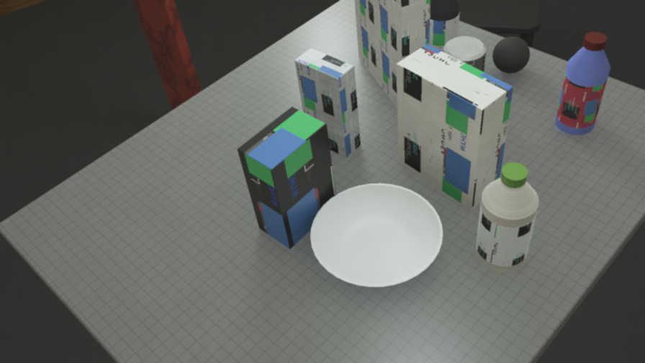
[request] Let me know the depth of the box located at 289,174. Tell me briefly.
[reply] Roughly 81.5 cm from the viewpoint.
[request] Let me know the depth of the ball located at 511,55. Tell me briefly.
[reply] Roughly 107.8 cm from the viewpoint.
[request] Let me know the depth of the bottle located at 583,86. Tell me briefly.
[reply] Roughly 93.2 cm from the viewpoint.
[request] Let me know the depth of the point at 453,132. Tell me briefly.
[reply] Roughly 84.6 cm from the viewpoint.
